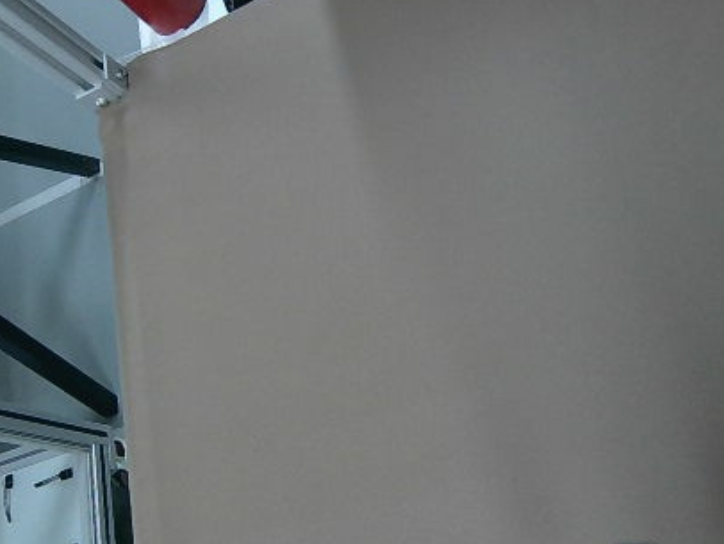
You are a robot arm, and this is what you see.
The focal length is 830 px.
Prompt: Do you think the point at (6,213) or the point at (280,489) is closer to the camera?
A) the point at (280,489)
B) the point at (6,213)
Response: A

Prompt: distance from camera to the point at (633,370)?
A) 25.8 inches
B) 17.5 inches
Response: B

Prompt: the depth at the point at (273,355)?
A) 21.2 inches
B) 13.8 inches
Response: A

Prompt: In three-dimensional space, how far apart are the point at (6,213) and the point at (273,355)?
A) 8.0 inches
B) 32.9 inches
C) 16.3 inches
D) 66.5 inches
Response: D

